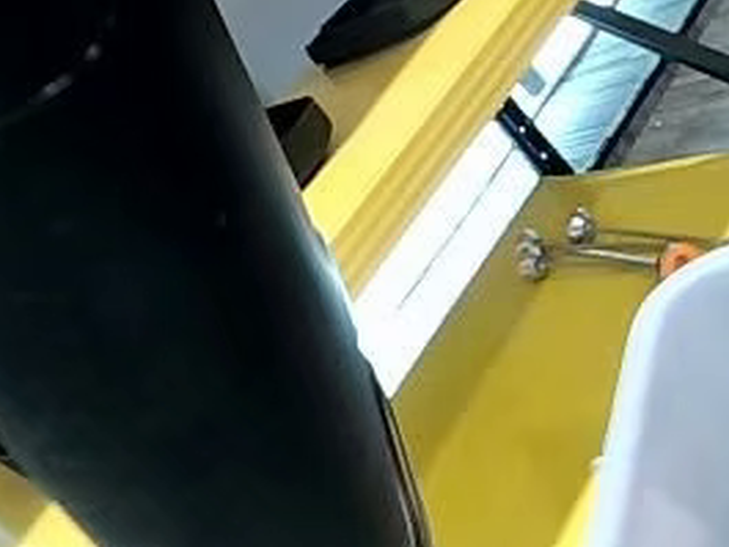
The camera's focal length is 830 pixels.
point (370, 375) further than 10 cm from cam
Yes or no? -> No
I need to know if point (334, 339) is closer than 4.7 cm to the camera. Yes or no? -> No
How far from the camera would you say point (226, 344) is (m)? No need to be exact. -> 0.07 m
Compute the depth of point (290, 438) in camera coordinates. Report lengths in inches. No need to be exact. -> 3 in
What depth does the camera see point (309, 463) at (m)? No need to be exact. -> 0.08 m
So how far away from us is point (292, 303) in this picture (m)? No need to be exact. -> 0.07 m
